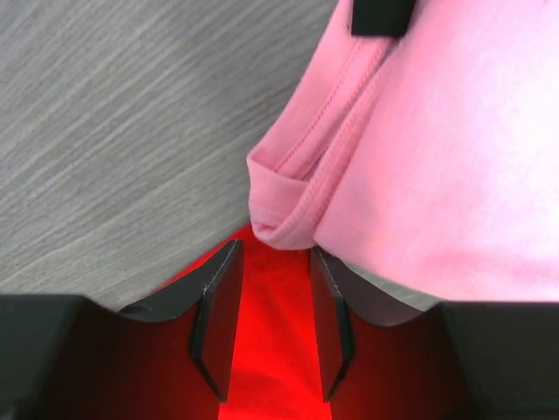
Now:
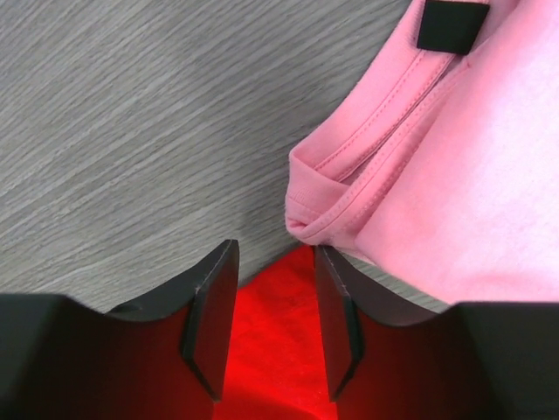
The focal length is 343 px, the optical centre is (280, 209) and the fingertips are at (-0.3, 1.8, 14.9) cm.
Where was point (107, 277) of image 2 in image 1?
[78, 259]
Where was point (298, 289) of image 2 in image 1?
[265, 254]
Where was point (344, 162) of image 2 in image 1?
[301, 158]
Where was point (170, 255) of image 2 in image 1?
[134, 234]
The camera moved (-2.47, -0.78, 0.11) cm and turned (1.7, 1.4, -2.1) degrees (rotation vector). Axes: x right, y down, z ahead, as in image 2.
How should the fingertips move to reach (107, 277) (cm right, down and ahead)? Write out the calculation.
In image 1: (78, 259)
Lens distortion: small
Without the rotation = (78, 259) rotated by (-1.7, -1.4, 2.1) degrees = (64, 263)
Parallax in x = 64 - 107 = -43 px
Pixels from centre = 64 - 280 = -216 px
Depth = (focal length * move right - pixels from centre * move ahead) / parallax = (343 * (-2.47) - (-216) * 0.11) / (-43) = (-847.21 - (-23.76)) / (-43) = -823.45 / (-43) = 19.2 cm
Right of the camera = (x - centre x) * depth / focal length = (107 - 280) * 19.2 / 343 = -9.7 cm
Down from the camera = (y - centre y) * depth / focal length = (277 - 209) * 19.2 / 343 = 3.8 cm
From the fingertips = (right, down, depth) - fingertips = (-9.7, 3.8, 19.2) - (-0.3, 1.8, 14.9) = (-9.4, 2.0, 4.3) cm
Would the fingertips close on that exact spot? no
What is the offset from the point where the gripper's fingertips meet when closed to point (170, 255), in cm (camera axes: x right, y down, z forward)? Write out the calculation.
In image 1: (134, 234)
Lens distortion: small
Without the rotation = (134, 234) rotated by (-1.7, -1.4, 2.1) degrees = (123, 239)
Parallax in x = 123 - 170 = -47 px
Pixels from centre = 123 - 280 = -157 px
Depth = (focal length * move right - pixels from centre * move ahead) / parallax = (343 * (-2.47) - (-157) * 0.11) / (-47) = (-847.21 - (-17.27)) / (-47) = -829.94 / (-47) = 17.7 cm
Right of the camera = (x - centre x) * depth / focal length = (170 - 280) * 17.7 / 343 = -5.7 cm
Down from the camera = (y - centre y) * depth / focal length = (255 - 209) * 17.7 / 343 = 2.4 cm
From the fingertips = (right, down, depth) - fingertips = (-5.7, 2.4, 17.7) - (-0.3, 1.8, 14.9) = (-5.4, 0.6, 2.8) cm
Would the fingertips close on that exact spot? no
